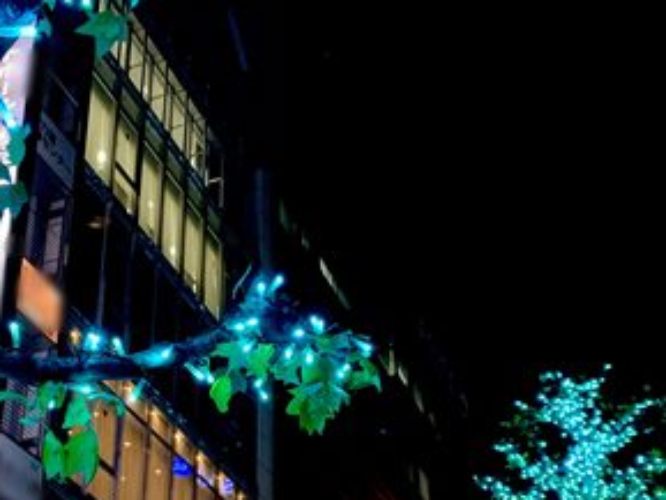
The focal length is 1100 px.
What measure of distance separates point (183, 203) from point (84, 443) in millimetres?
21143

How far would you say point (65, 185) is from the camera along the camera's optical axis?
2003 centimetres

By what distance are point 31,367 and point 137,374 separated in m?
0.47

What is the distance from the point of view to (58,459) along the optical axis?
14.6 ft

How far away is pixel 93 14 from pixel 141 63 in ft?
66.3

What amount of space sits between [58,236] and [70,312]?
1402mm

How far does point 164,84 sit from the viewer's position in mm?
25726

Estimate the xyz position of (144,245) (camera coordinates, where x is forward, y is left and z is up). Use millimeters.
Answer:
(22666, 3940, 106)

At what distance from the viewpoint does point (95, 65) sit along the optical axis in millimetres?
22169

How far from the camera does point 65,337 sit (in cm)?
1874

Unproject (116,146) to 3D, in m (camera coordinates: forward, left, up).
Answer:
(22.46, 4.47, 2.15)

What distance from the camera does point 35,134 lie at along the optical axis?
1900 cm

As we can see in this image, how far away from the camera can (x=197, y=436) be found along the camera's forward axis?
23.2 metres

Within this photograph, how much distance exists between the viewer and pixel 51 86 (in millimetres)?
20455

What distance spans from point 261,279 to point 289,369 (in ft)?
1.52

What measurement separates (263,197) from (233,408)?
6430 millimetres

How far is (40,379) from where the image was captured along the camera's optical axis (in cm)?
420

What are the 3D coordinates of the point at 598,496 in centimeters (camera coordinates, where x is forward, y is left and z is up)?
(2112, -489, -463)
